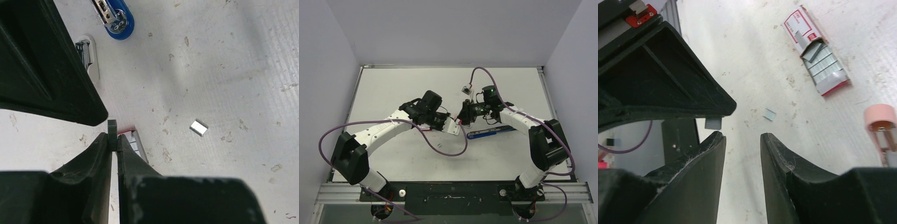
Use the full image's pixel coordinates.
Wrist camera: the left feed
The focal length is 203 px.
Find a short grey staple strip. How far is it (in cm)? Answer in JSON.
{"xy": [112, 127], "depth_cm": 13.1}
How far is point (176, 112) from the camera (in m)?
0.26
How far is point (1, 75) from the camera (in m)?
0.10
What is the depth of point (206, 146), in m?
0.25
